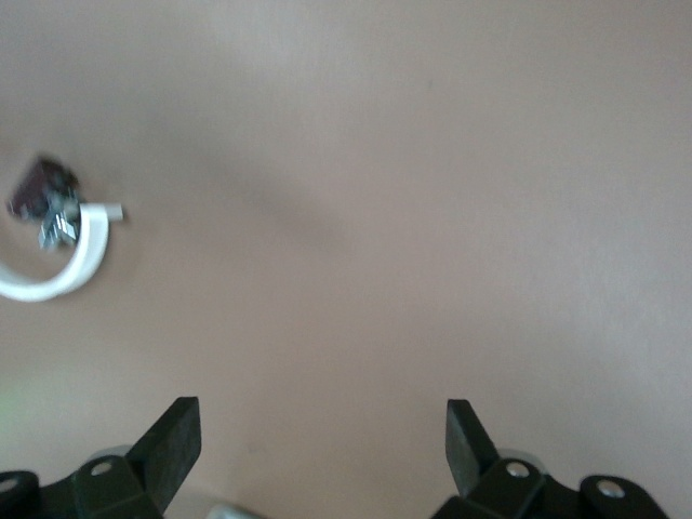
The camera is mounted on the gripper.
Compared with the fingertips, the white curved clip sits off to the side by 12.7 inches left.
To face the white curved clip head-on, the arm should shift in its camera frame up.
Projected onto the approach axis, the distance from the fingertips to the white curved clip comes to 10.0 inches.
